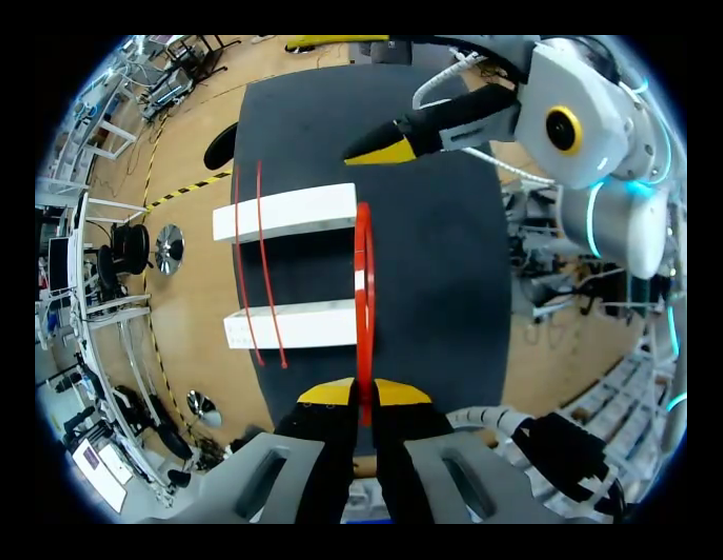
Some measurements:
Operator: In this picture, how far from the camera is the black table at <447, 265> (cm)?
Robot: ~49.1 cm
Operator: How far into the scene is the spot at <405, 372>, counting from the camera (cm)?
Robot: ~50.5 cm
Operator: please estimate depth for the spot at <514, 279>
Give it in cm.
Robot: ~113.3 cm
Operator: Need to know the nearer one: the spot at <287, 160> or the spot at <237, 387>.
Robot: the spot at <287, 160>
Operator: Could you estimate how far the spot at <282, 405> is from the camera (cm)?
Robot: ~49.9 cm
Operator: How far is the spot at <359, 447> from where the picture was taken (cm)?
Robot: ~51.4 cm
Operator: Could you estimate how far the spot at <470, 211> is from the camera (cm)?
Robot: ~48.3 cm
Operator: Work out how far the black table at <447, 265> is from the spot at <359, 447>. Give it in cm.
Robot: ~56.2 cm
